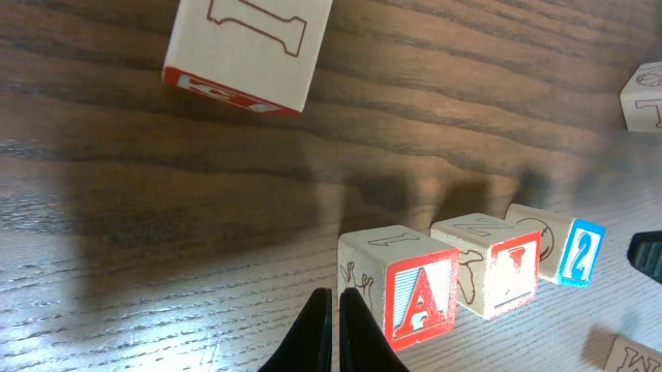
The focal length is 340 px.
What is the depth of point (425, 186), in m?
0.138
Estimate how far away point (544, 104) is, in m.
0.166
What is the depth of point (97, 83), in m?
0.083
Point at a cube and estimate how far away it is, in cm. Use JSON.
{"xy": [573, 237], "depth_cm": 13.9}
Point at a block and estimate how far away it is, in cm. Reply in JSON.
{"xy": [396, 264], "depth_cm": 9.7}
